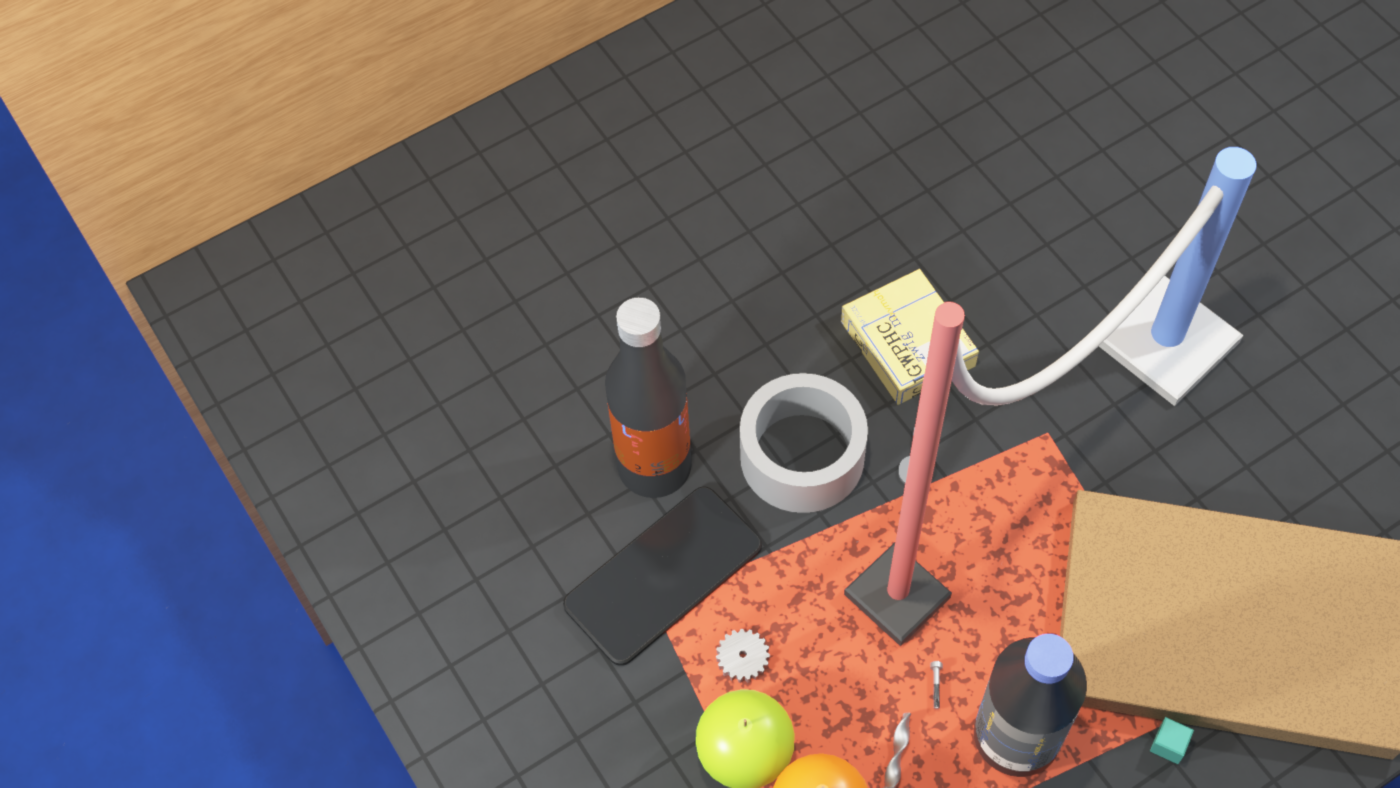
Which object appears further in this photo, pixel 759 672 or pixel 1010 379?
pixel 1010 379

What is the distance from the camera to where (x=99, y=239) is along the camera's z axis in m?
1.475

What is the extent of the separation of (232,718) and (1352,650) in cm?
144.0

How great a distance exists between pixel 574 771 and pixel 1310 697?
0.545m

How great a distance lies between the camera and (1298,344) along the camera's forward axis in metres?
1.472

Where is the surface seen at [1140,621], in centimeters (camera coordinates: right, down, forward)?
(33.1, 17.1, 133.4)

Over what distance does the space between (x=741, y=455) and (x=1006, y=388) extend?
0.274 meters

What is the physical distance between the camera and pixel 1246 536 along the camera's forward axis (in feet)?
4.478

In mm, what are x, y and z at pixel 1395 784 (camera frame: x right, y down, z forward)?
(850, 477, 2167)

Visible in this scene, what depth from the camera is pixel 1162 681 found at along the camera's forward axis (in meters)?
1.311

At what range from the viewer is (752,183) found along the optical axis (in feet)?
5.136

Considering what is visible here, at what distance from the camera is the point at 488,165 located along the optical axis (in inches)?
62.31

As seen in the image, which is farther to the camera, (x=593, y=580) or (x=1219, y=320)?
(x=1219, y=320)

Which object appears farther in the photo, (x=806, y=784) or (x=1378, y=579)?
(x=1378, y=579)

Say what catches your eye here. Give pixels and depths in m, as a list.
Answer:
- bottle (648, 405): 1.292 m

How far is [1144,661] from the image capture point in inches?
51.92

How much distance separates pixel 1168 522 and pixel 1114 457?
0.078 meters

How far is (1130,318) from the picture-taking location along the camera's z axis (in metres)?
1.471
